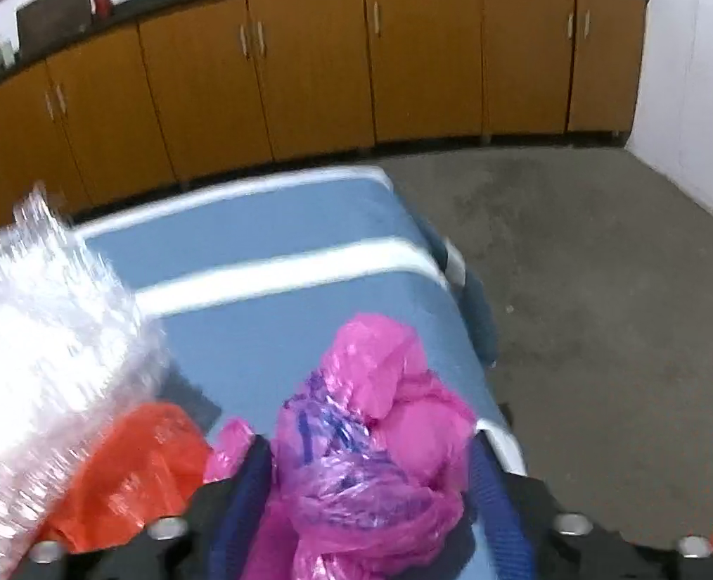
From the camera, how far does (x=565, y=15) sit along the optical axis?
4.065ft

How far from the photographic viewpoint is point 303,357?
0.197m

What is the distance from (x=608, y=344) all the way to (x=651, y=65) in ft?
4.393

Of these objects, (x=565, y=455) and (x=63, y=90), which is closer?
(x=565, y=455)

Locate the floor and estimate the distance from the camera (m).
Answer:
[653,312], 0.870 m

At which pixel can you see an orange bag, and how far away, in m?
(133, 474), 0.120 m

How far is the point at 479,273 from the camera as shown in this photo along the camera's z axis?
103.0 centimetres

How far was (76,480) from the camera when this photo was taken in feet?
0.365

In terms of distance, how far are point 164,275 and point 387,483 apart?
0.724ft

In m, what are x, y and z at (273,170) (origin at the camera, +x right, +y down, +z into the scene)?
(-0.309, -0.450, 1.568)

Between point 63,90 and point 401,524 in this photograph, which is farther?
point 63,90

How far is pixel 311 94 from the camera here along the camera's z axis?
1390 millimetres

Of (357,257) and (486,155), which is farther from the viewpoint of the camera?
(486,155)

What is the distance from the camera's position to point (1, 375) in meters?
0.115

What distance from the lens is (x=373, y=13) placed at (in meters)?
1.228

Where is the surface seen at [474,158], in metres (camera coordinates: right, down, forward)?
(0.441, -0.506, 1.562)

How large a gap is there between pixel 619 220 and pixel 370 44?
0.991m

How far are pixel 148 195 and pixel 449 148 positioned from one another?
1.198 m

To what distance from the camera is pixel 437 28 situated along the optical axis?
1.279 meters

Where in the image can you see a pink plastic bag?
(364, 480)
